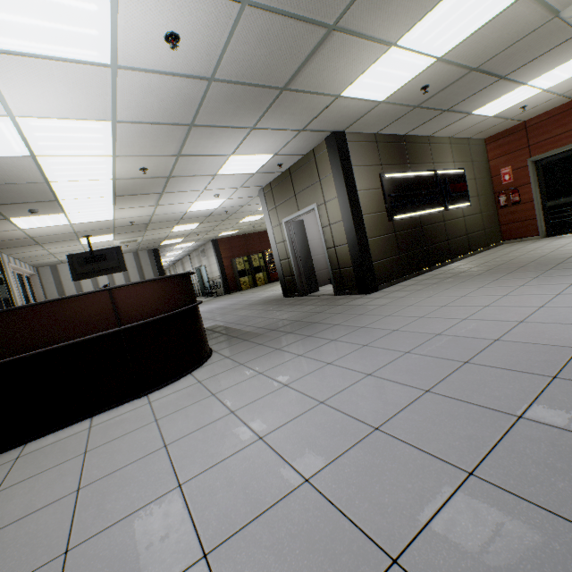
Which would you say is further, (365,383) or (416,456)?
(365,383)

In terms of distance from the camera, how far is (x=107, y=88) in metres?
3.09

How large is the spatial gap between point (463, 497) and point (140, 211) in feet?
28.3

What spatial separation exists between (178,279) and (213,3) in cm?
267

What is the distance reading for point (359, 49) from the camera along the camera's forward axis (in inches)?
134

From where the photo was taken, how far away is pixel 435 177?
7.18m

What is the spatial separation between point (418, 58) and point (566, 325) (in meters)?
3.76

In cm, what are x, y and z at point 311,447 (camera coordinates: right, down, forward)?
(14, 90, 159)

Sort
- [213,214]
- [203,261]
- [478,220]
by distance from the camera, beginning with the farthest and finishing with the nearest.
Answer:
1. [203,261]
2. [213,214]
3. [478,220]

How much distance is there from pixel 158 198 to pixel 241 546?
7.41m

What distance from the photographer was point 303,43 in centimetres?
310

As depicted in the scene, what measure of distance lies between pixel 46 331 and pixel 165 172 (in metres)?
4.01

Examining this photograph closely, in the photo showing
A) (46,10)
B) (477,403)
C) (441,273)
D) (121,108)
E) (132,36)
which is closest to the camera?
(477,403)

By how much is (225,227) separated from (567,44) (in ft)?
38.2

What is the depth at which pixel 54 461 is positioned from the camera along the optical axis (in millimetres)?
2111

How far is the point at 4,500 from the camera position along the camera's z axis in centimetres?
179

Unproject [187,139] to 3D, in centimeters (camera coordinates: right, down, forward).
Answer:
(-158, -234, 457)

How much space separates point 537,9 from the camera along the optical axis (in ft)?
11.3

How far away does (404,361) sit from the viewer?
239cm

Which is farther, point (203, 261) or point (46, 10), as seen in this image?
point (203, 261)

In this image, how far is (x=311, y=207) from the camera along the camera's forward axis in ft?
21.8

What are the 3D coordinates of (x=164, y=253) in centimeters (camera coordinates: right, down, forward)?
(-746, -201, 1761)

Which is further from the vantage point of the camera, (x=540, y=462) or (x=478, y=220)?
(x=478, y=220)
